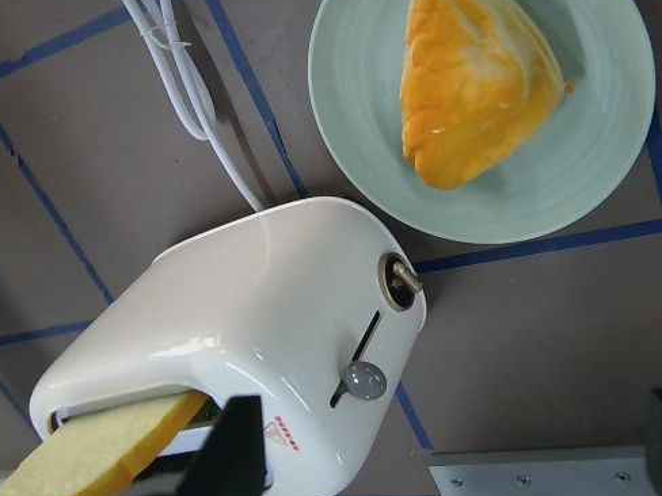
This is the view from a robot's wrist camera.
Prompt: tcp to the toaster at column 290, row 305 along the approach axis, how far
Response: The toaster at column 290, row 305 is 0.179 meters ahead.

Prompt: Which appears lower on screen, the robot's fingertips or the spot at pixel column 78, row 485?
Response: In the image, the spot at pixel column 78, row 485 appears lower than the robot's fingertips.

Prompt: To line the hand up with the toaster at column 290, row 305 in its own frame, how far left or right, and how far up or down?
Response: It's 0.074 meters left and 0.027 meters down in the gripper's frame.

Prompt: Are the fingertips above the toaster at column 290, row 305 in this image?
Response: No.

